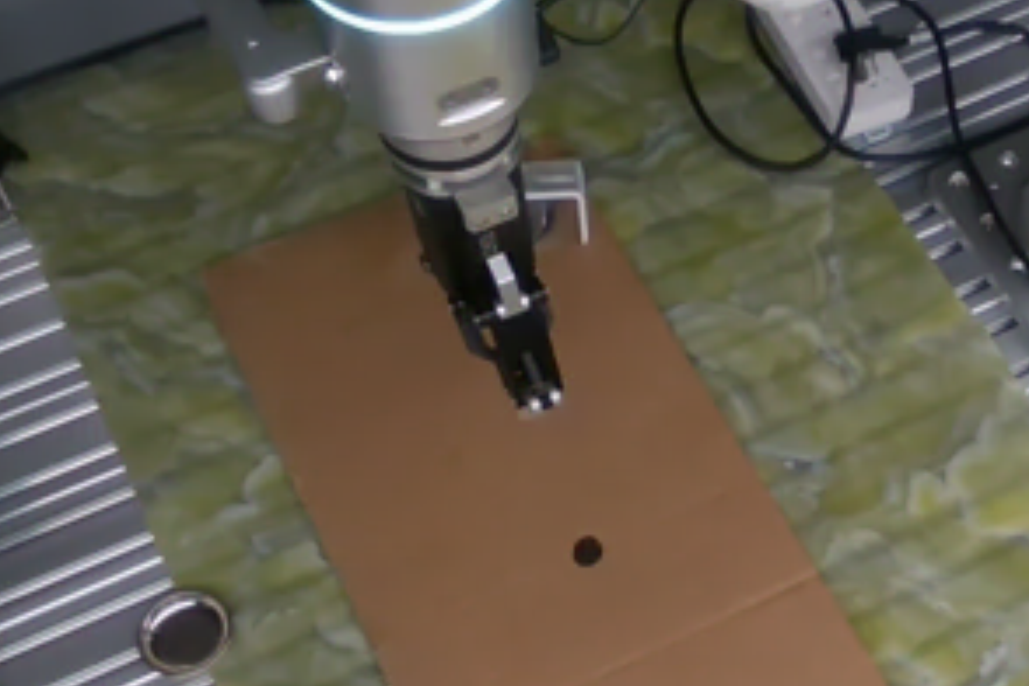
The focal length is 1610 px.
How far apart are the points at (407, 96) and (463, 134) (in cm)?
3.5
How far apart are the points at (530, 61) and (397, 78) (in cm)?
6.7
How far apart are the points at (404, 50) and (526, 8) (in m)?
0.06
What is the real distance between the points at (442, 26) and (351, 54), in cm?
4.9
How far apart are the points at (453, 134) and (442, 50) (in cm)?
5.3
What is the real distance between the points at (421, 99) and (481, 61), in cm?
3.3
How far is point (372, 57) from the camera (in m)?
0.71
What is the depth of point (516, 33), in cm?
72.8
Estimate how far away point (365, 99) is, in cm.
74.4
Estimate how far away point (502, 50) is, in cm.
72.6
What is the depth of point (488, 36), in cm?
71.5
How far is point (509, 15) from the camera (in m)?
0.72
